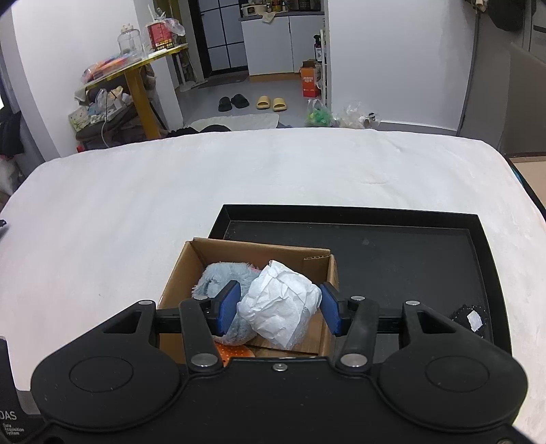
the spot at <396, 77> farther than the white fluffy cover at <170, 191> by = 66.9 cm.
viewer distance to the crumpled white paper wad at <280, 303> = 11.7 cm.
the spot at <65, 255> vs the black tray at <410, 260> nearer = The black tray at <410, 260>.
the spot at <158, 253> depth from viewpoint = 36.9 cm.
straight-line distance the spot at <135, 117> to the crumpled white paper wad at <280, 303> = 146.9 cm.
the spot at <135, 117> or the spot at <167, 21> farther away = The spot at <135, 117>.
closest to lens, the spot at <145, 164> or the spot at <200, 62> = The spot at <145, 164>.
